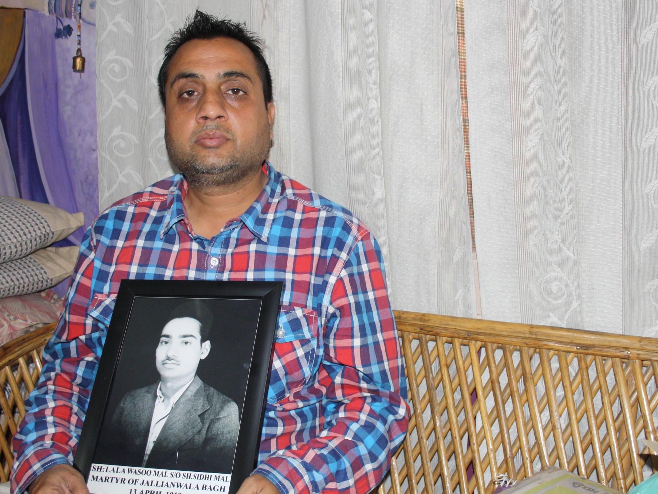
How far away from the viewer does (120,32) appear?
1.63 m

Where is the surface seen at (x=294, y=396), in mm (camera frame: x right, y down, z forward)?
(-62, 264, 1101)

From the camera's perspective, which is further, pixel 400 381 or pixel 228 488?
pixel 400 381

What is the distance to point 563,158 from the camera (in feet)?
3.71

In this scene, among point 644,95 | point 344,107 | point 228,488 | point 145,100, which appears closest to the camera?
point 228,488

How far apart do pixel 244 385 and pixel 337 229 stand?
0.33m

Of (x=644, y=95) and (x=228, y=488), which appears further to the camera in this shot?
(x=644, y=95)

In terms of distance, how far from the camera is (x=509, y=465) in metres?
1.14

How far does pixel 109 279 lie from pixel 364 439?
1.87 ft

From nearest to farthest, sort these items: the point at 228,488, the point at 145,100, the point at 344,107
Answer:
the point at 228,488
the point at 344,107
the point at 145,100

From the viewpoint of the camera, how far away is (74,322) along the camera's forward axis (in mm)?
1188

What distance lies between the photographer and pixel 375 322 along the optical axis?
42.6 inches

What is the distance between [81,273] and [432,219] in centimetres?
70

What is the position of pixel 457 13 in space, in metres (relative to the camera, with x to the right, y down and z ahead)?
(0.25, -0.45, 1.22)

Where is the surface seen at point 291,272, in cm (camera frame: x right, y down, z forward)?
(-7, 5, 112)

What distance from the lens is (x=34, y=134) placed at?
1.94m

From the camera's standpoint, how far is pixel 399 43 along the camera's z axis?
4.18 feet

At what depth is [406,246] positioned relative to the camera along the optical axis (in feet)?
4.29

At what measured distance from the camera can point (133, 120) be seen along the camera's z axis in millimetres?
1637

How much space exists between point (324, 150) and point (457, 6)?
15.8 inches

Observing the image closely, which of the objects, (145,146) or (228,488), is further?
(145,146)

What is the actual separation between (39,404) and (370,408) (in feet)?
1.94

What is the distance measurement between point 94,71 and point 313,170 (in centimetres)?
81
